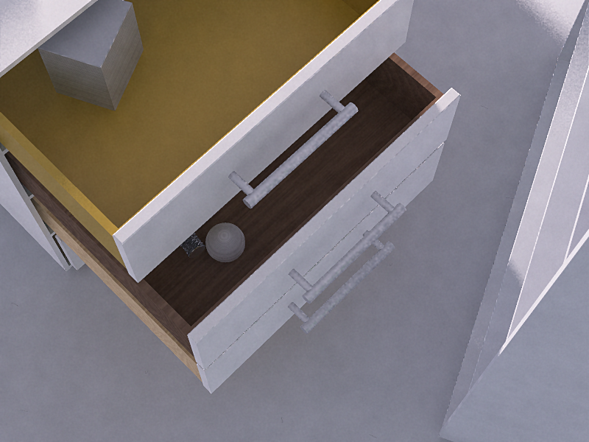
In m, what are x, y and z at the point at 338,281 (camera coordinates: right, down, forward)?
(0.054, 0.075, 1.287)

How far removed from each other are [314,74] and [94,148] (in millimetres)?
228

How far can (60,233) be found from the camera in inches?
45.30

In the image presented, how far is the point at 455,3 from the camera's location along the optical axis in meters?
1.439

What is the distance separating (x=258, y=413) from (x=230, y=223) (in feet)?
0.955

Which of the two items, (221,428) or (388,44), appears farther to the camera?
(221,428)

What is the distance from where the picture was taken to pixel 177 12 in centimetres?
103.8

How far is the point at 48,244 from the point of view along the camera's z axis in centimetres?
121.6

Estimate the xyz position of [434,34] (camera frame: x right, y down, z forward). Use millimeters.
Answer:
(192, -255, 1421)

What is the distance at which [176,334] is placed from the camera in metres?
1.004

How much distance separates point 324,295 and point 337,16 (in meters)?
0.382

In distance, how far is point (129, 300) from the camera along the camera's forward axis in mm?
1095

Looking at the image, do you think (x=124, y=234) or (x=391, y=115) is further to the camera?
(x=391, y=115)

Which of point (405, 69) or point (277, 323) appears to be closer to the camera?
point (405, 69)

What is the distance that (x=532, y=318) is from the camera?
76.4 centimetres

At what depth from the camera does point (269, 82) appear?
101.0 centimetres

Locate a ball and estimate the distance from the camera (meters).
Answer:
(225, 242), 1.022 meters

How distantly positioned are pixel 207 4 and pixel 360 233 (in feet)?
0.953
